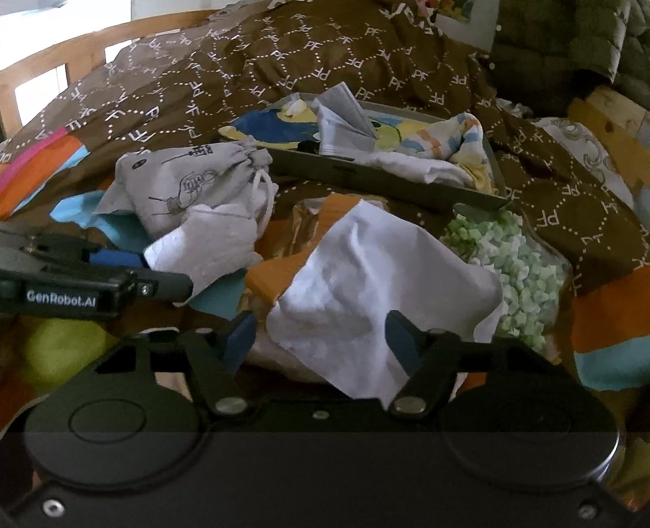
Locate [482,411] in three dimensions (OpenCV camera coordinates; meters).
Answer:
(0.030, 0.029, 0.050)

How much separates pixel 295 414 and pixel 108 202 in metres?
0.292

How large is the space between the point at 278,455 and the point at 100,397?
42 mm

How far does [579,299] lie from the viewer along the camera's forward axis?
0.897 feet

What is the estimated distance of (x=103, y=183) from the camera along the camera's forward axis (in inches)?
11.78

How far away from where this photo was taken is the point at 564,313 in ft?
0.863

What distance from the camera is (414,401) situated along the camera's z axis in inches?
2.22

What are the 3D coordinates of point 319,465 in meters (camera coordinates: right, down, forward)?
(-0.002, 0.032, 0.041)

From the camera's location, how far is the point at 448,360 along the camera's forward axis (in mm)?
75

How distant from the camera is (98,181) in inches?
11.74

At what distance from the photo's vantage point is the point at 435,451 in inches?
1.64

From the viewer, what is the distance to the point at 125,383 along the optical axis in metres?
0.053

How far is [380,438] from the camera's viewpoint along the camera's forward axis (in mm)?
45

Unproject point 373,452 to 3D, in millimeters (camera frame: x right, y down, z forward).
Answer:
(7, 31, 43)
